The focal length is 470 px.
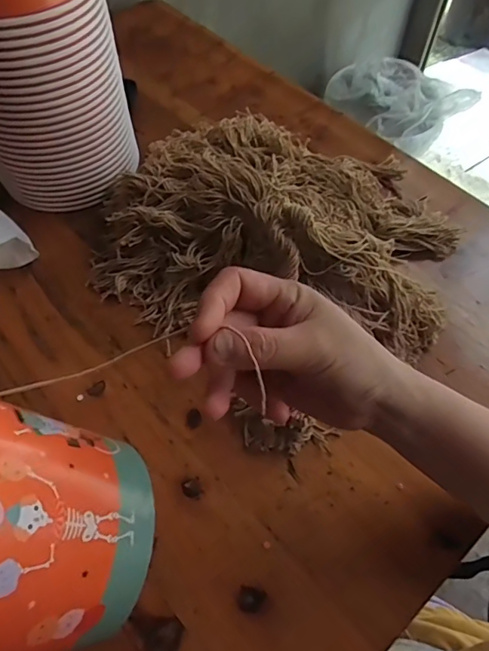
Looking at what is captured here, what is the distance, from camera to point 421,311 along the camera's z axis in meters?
0.427

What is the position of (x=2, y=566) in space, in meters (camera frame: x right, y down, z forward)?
(-0.111, 0.111, 0.218)

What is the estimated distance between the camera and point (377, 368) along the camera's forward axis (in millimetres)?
252

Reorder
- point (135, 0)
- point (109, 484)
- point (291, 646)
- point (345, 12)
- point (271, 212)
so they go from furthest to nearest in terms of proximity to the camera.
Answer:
1. point (345, 12)
2. point (135, 0)
3. point (271, 212)
4. point (291, 646)
5. point (109, 484)

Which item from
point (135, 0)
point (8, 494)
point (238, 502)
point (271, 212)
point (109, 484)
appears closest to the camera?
point (8, 494)

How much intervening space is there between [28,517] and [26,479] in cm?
1.8

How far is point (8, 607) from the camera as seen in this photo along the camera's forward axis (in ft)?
0.730

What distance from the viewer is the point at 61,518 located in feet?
0.801

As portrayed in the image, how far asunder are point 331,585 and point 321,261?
0.854ft

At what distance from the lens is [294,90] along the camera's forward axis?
647 mm

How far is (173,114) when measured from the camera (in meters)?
0.632

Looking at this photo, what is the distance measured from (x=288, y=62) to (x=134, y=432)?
103.7cm

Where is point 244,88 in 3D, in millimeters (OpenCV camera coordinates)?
(-1, -330, 657)

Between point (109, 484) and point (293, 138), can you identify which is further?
point (293, 138)

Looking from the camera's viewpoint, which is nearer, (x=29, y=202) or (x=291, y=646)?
(x=291, y=646)

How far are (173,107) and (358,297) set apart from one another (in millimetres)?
399

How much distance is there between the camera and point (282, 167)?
0.487 metres

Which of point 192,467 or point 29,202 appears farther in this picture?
point 29,202

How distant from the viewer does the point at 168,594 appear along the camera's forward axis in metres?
0.350

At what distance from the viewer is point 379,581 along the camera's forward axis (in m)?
0.356

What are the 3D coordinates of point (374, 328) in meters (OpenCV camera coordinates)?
(0.113, 0.003, 0.412)

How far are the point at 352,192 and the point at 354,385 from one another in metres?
0.313
